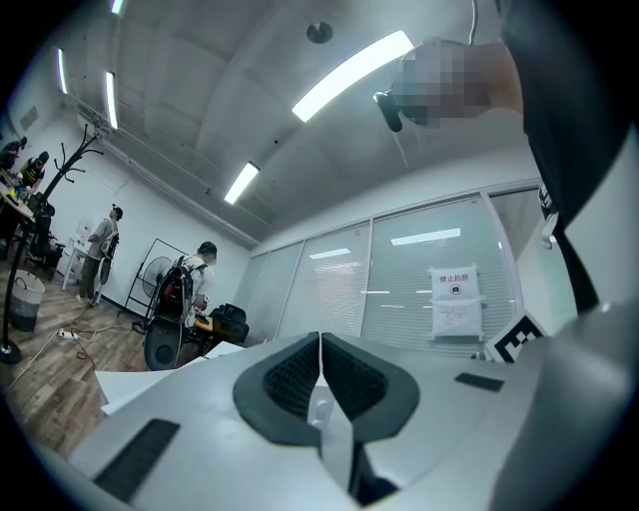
Q: Say which is more distant from the camera: the point at (299, 135) or the point at (428, 245).
A: The point at (299, 135)
Q: I'd like the distance from the camera to the point at (421, 146).
A: 1.68 m
Q: Guess how far the point at (457, 214) is from the lens.
A: 1.07 m
Q: Please report the distance between the lens and the point at (202, 228).
A: 3.51 m
Q: Measure how far the point at (406, 170) and the point at (421, 146) are from each other.
A: 0.57 m
Q: Is the point at (225, 298) or the point at (406, 170) the nearer one?
A: The point at (406, 170)
